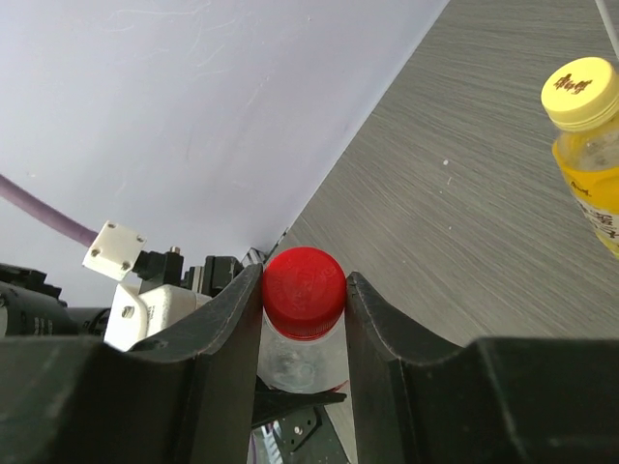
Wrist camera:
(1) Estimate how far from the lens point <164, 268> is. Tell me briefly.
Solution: 163 millimeters or so.
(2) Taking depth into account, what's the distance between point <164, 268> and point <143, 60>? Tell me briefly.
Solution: Estimated: 520 millimeters.
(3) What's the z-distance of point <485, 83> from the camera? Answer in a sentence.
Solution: It's roughly 497 millimeters from the lens.
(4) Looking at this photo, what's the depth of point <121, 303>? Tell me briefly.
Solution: 163 millimeters from the camera.
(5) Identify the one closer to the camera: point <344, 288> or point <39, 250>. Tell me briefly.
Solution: Should be point <344, 288>.
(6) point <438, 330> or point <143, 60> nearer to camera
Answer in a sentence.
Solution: That would be point <438, 330>.
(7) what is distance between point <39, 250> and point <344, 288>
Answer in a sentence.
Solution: My estimate is 703 millimeters.
